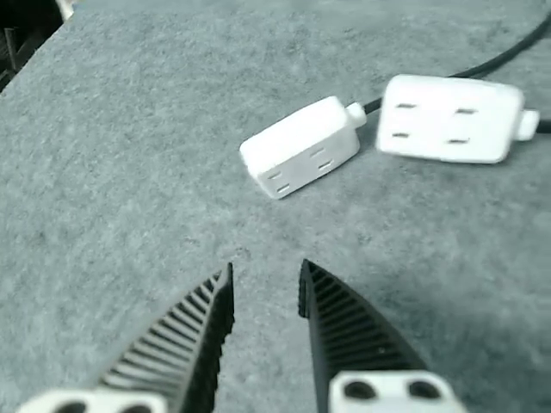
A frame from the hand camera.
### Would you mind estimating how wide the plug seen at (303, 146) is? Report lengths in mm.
31 mm

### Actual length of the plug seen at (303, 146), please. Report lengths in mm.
56 mm

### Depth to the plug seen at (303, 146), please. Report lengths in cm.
16.6 cm

